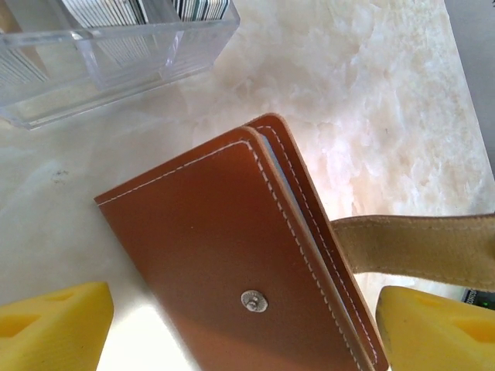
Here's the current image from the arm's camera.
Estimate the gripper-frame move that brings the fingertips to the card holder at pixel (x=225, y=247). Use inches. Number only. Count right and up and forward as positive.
[-0.2, 0.6, 0.2]
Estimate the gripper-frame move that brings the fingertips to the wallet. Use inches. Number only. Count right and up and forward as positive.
[-0.4, 0.7, 0.3]
